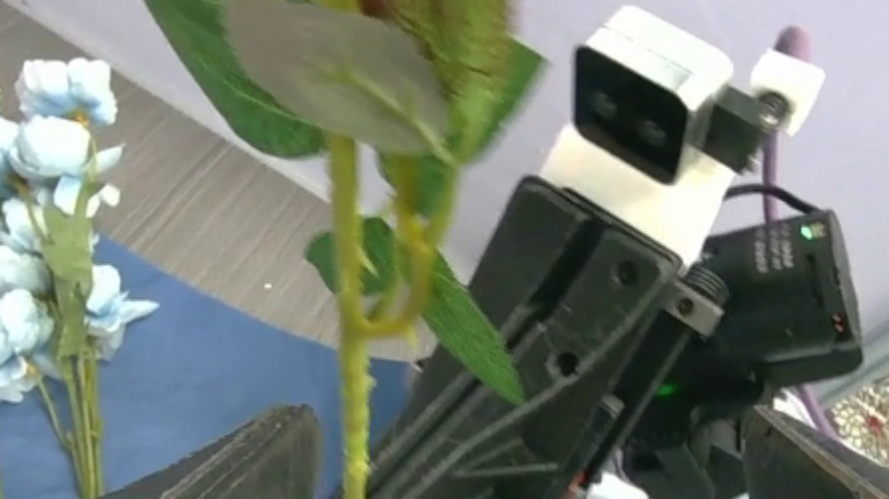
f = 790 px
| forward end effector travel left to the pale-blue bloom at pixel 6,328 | 8 in |
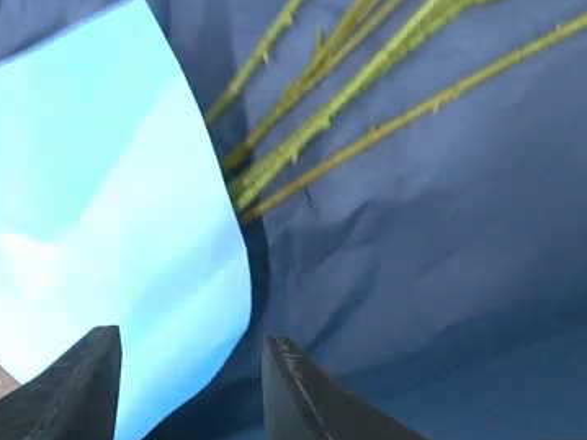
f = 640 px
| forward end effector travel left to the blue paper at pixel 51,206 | 5 in |
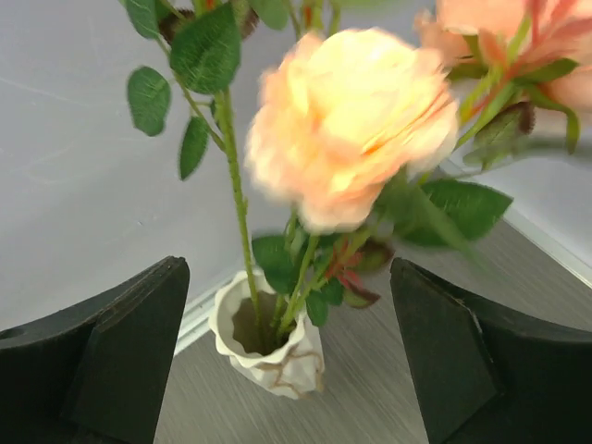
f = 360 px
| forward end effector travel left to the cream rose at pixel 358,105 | 1 in |
